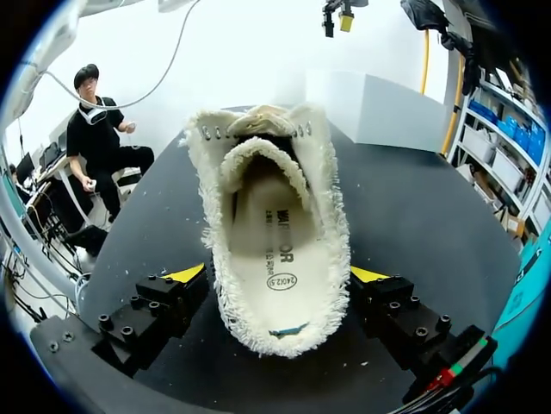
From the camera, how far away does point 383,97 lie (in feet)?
0.830

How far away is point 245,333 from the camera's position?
2.59 inches

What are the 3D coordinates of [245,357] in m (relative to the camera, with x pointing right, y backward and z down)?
(-0.019, -0.082, 0.095)

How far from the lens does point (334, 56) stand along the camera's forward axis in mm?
1048

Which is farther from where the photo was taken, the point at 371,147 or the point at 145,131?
the point at 145,131

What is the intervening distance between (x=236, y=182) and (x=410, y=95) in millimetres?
384

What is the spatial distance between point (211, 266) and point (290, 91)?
59.60 inches

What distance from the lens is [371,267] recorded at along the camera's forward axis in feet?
0.425

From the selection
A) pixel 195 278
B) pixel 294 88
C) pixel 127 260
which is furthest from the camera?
pixel 294 88

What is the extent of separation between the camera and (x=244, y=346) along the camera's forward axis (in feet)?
0.289

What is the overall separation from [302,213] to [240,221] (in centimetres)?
4.6

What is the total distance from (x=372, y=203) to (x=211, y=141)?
0.580 ft

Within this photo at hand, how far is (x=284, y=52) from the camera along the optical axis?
40.94 inches

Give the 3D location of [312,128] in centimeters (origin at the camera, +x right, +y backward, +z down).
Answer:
(2.3, -10.9, -4.9)

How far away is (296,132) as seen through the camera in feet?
0.466

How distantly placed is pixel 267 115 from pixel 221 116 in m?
0.052

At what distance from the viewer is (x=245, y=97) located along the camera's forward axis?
1.285 metres

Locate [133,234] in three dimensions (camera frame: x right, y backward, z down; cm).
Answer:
(-15.6, -15.1, 3.2)

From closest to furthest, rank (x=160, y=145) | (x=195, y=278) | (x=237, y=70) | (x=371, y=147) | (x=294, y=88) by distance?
(x=195, y=278)
(x=371, y=147)
(x=237, y=70)
(x=294, y=88)
(x=160, y=145)

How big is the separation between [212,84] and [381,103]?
138.5cm

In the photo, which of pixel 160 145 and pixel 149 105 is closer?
pixel 149 105

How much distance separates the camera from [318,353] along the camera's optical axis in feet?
0.276

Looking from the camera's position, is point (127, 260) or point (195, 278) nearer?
point (195, 278)
